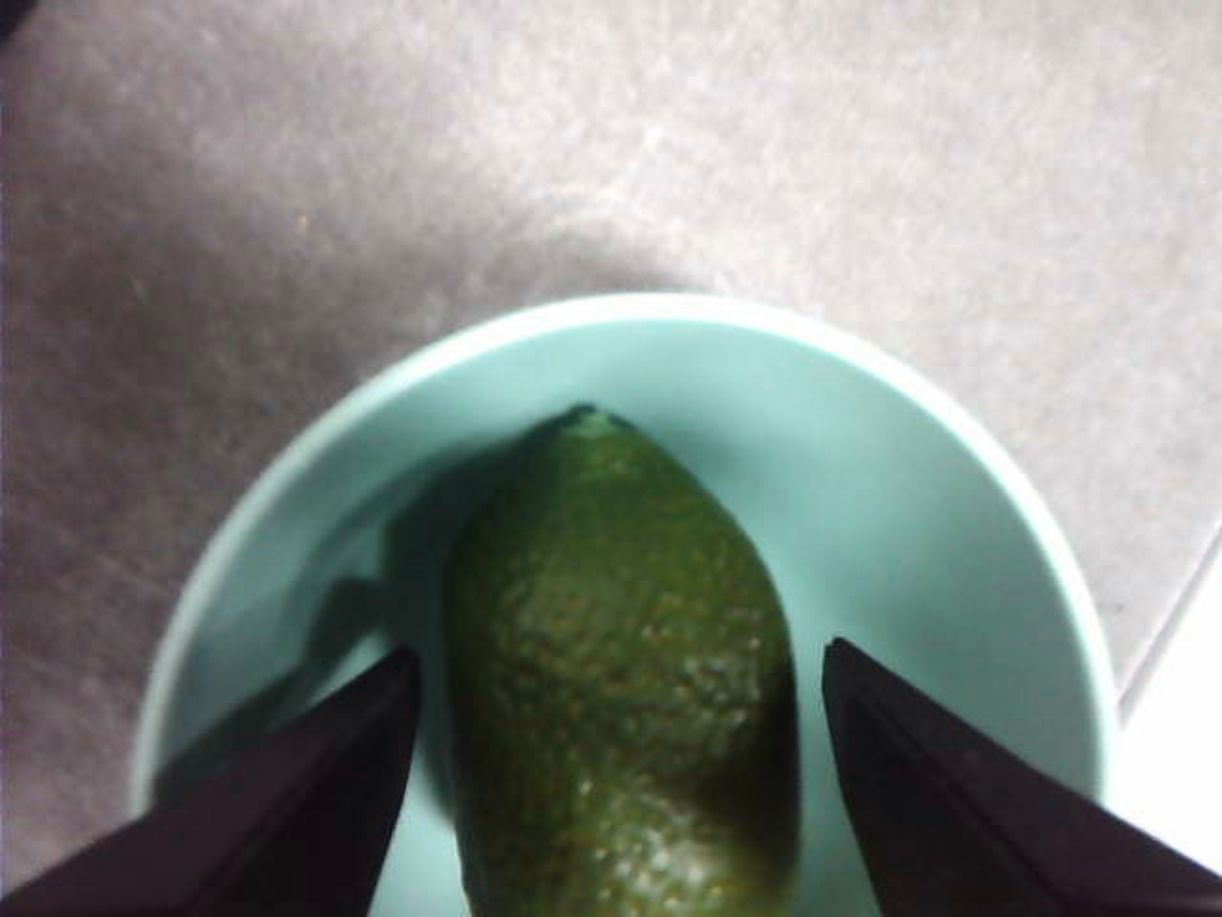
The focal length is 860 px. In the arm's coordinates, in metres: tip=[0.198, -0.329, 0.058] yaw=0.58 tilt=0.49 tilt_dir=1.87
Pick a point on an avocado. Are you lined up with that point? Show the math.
Avocado: pixel (621, 660)
Spot straight below the gripper: (632, 668)
Gap right in the image: about -0.005 m
Gap up in the image: about 0.003 m
Image right, in the arm's axes = (cos(yaw), sin(yaw)) = (cos(0.58), sin(0.58)) = (0.836, 0.548)
Image up, in the arm's axes = (-sin(yaw), cos(yaw)) = (-0.548, 0.836)
Move = gap right * image right + gap up * image up = -0.005 * (0.836, 0.548) + 0.003 * (-0.548, 0.836) = (-0.006, 0.000) m
New position = tip + move = (0.198, -0.329) + (-0.006, 0.000) = (0.192, -0.329) m
Length of the move = sqrt((-0.006)^2 + 0.000^2) = 0.006 m
Lined up (within 0.02 m)? 0.006 < 0.02, so yes
